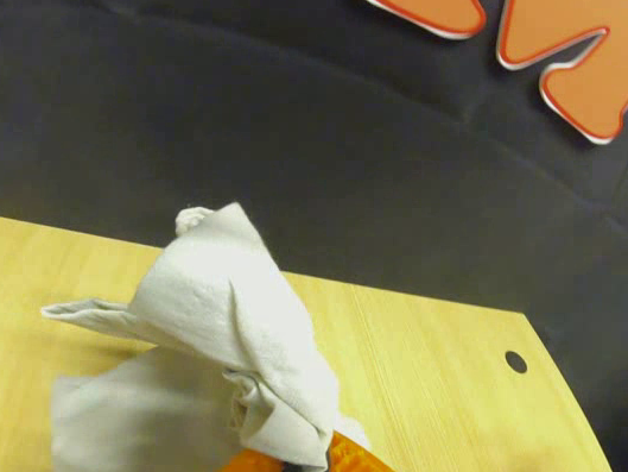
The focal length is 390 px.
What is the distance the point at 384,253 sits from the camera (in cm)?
53.2

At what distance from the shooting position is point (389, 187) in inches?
17.21

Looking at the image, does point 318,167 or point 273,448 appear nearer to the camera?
point 273,448

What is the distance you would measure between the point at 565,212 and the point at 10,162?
2.486ft

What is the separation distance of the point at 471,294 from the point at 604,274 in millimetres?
317

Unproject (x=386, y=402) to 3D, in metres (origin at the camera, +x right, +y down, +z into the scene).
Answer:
(0.082, 0.206, 0.376)

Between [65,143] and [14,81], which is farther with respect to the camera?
[65,143]

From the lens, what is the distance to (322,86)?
33.6 cm

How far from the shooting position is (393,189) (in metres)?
0.441

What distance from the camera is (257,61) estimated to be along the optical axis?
31.0 cm

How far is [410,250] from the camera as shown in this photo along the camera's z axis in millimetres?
527

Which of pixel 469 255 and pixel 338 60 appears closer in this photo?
pixel 338 60

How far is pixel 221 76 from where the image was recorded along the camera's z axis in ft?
1.049

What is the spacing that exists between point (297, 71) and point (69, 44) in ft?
0.741

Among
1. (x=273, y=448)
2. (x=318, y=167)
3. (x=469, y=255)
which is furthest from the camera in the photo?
(x=469, y=255)

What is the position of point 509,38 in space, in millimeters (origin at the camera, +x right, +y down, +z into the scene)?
(186, -220, 284)

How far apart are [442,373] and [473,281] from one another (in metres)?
0.221

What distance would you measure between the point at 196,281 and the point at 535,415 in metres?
0.524

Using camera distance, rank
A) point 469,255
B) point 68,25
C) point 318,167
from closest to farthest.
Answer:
1. point 68,25
2. point 318,167
3. point 469,255

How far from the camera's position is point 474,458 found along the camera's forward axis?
33.1 centimetres

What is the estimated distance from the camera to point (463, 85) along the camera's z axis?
333 mm

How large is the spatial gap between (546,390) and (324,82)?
55.7 cm

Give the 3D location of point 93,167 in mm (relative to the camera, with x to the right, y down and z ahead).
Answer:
(-254, -97, 382)
